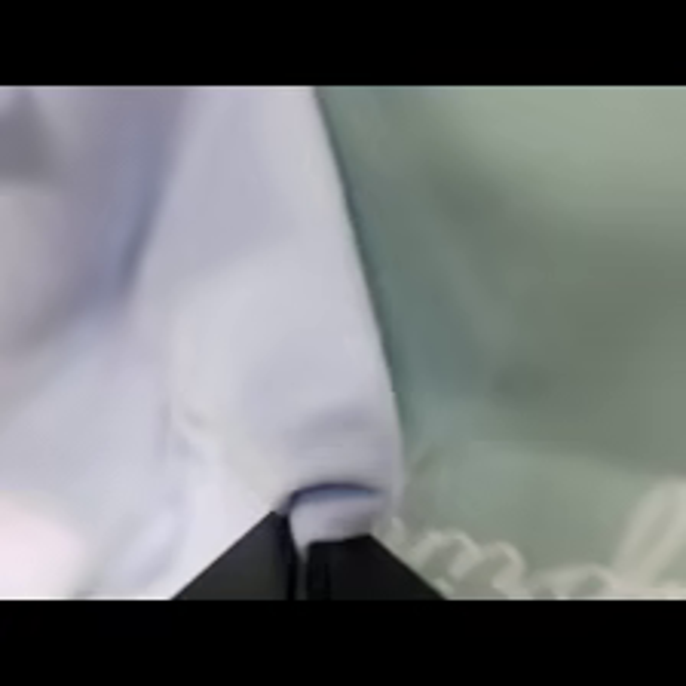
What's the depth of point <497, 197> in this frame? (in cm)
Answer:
13.7 centimetres
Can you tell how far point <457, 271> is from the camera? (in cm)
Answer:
15.0 centimetres
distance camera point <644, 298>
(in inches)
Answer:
5.2 inches
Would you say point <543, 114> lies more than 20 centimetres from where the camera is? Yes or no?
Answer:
No
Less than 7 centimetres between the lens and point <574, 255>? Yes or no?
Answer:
No
